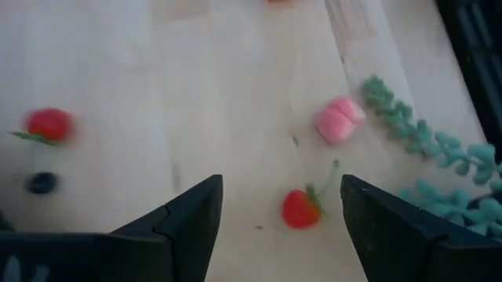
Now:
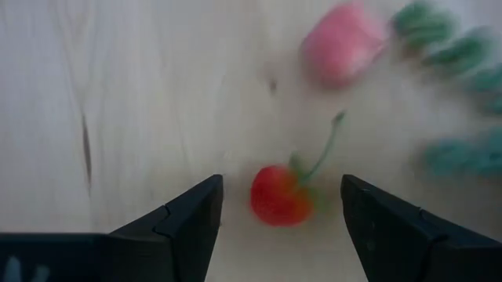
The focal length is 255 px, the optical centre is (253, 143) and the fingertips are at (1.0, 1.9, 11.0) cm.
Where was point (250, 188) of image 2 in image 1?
[282, 203]
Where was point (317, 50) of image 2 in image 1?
[323, 122]
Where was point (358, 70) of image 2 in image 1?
[348, 135]
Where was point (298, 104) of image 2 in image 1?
[311, 153]
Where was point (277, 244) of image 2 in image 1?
[297, 242]
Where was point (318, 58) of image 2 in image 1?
[323, 126]
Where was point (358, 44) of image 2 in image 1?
[348, 120]
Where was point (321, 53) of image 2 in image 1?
[325, 124]
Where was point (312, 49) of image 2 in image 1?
[320, 121]
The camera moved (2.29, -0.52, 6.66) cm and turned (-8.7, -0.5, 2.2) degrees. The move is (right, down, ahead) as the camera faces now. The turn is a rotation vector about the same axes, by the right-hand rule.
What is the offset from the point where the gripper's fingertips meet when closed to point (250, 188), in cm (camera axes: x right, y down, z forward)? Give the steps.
Same point in image 1: (282, 203)
Lens distortion: small
Without the rotation = (282, 203) rotated by (8.7, 0.5, -2.2) degrees = (285, 162)
Shift in x = 285 - 250 = 35 px
Pixels from centre = 285 - 253 = 32 px
Depth = (focal length * move right - pixels from centre * move ahead) / shift = (255 * 2.29 - 32 * 6.66) / 35 = (583.95 - 213.12) / 35 = 370.83 / 35 = 10.6 cm
Right of the camera = (x - centre x) * depth / focal length = (250 - 253) * 10.6 / 255 = -0.1 cm
Down from the camera = (y - centre y) * depth / focal length = (188 - 143) * 10.6 / 255 = 1.9 cm
Offset = (right, down, depth) - fingertips = (-0.1, 1.9, 10.6) - (1.0, 1.9, 11.0) = (-1.1, 0.0, -0.4) cm
Would closing now pinch that exact spot? yes
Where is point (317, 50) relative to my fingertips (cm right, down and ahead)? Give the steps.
Same point in image 1: (323, 122)
Lens distortion: small
Without the rotation = (323, 122) rotated by (8.7, 0.5, -2.2) degrees = (326, 79)
Shift in y = 79 - 50 = 29 px
Pixels from centre = 79 - 143 = -64 px
Depth = (focal length * move down - pixels from centre * move ahead) / shift = (255 * (-0.52) - (-64) * 6.66) / 29 = (-132.6 - (-426.24)) / 29 = 293.64 / 29 = 10.1 cm
Right of the camera = (x - centre x) * depth / focal length = (317 - 253) * 10.1 / 255 = 2.5 cm
Down from the camera = (y - centre y) * depth / focal length = (50 - 143) * 10.1 / 255 = -3.7 cm
Offset = (right, down, depth) - fingertips = (2.5, -3.7, 10.1) - (1.0, 1.9, 11.0) = (1.5, -5.6, -0.9) cm
Would closing now pinch that exact spot? no
